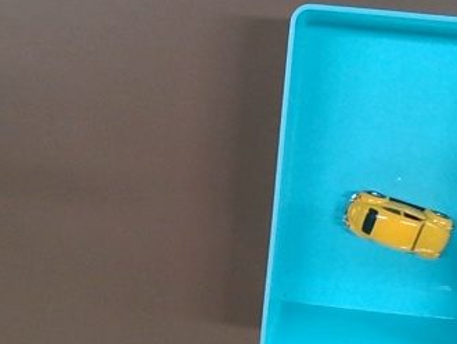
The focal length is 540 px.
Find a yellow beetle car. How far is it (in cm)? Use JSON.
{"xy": [399, 225], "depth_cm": 51.3}
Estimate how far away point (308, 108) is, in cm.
52.4
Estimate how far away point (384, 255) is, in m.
0.556
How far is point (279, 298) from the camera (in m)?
0.560
